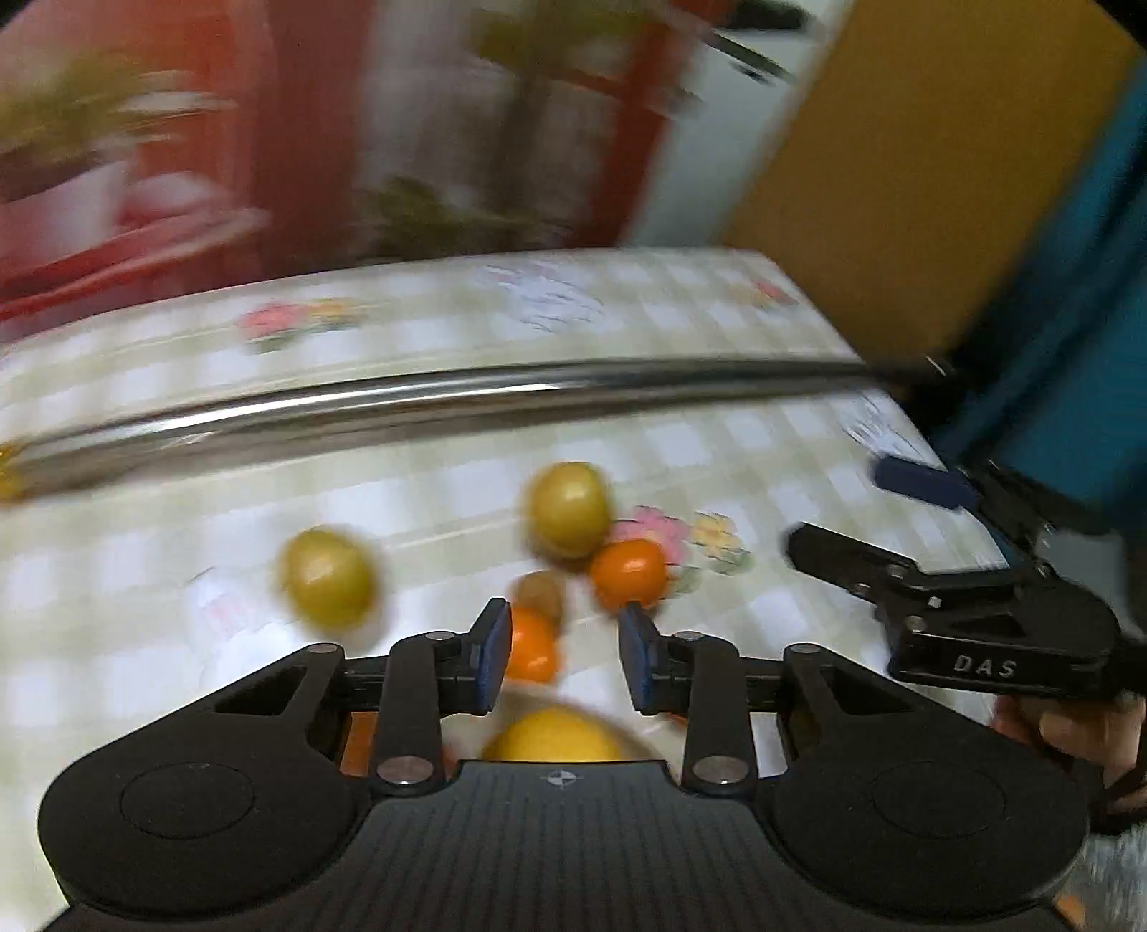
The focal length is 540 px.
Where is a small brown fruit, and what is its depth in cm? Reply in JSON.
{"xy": [542, 595], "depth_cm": 22.2}
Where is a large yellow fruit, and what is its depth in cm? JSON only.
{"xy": [555, 738], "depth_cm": 16.6}
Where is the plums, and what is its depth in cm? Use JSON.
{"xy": [330, 577], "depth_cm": 18.8}
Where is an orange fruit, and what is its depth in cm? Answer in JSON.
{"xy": [530, 645], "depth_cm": 20.0}
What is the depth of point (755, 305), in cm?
49.8
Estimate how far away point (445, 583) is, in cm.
24.1
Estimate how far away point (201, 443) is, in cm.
23.8
